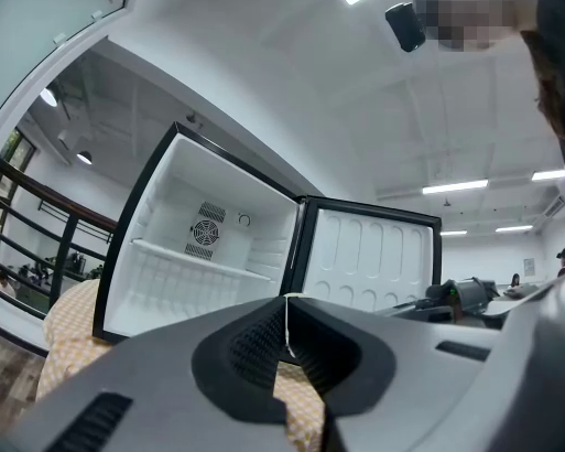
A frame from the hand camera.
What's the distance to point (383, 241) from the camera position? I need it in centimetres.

roughly 40.8 cm

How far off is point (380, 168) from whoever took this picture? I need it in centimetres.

roughly 319.1 cm

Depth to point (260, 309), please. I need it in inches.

roughly 3.6 in

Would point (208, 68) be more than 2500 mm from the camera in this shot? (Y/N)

N

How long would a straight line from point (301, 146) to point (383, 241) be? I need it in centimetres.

roughly 187.6 cm

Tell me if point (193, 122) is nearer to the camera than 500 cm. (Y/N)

Y

